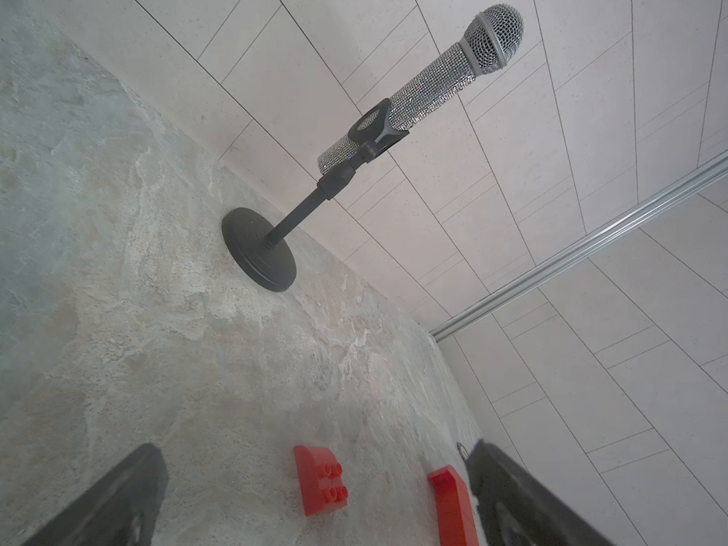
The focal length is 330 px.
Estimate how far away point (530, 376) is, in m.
0.769
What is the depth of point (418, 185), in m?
0.587
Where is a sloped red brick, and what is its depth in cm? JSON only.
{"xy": [318, 479], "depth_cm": 24.4}
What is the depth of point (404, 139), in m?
0.525
